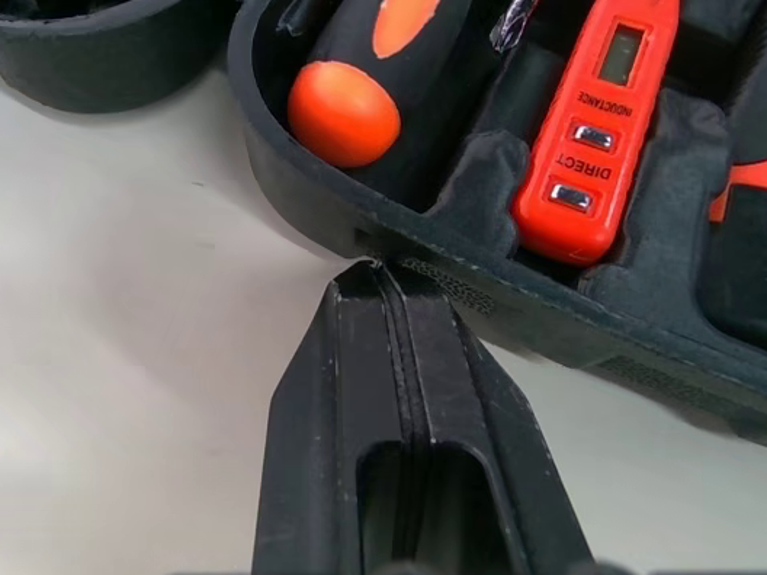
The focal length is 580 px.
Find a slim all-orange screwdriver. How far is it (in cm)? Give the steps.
Pixel: (591, 119)
Edge pixels: (567, 63), (657, 93)
Apparent span = sqrt((657 - 567)^2 + (93 - 63)^2) = 95 px
Physical span: about 1.8 cm
Depth = focal length * physical span / apparent span = 580 * 1.8 / 95 = 11.0 cm
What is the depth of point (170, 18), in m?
0.100
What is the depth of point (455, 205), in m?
0.096
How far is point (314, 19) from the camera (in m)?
0.108
